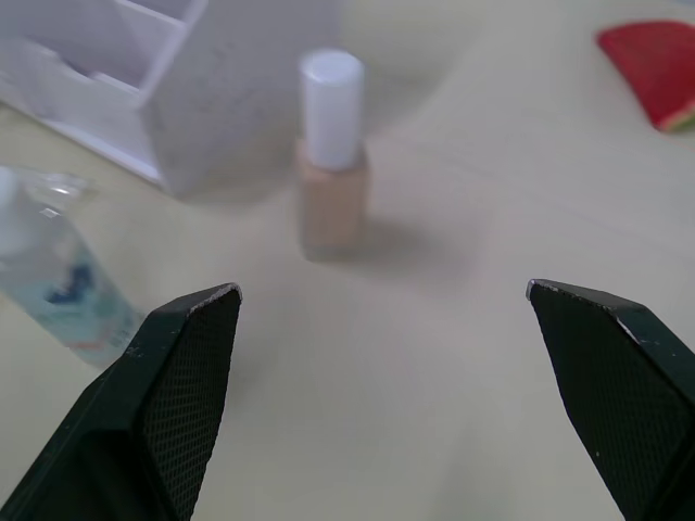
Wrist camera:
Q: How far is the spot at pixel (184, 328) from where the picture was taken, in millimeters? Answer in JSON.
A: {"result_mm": 69}
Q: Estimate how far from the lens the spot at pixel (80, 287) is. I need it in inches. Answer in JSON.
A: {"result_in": 6.3}
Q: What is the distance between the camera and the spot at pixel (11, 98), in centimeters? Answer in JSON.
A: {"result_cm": 27.8}
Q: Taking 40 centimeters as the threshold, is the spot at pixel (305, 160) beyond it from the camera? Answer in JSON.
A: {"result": false}
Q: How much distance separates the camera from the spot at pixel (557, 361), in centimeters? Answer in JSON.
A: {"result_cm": 9.0}
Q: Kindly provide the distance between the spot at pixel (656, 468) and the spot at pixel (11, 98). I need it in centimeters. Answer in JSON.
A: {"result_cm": 37.1}
